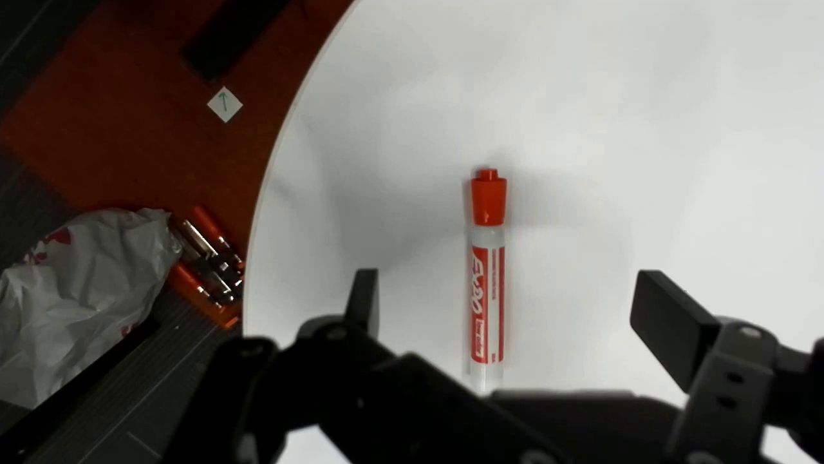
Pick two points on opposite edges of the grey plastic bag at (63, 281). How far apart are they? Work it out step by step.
Real size ≈ 23.3 cm
Endpoints: (35, 245), (114, 345)
Apparent size = √((114 - 35)² + (345 - 245)²) = 127 px
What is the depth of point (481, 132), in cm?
23.6
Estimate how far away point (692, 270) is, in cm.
25.9
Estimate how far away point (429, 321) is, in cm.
26.2
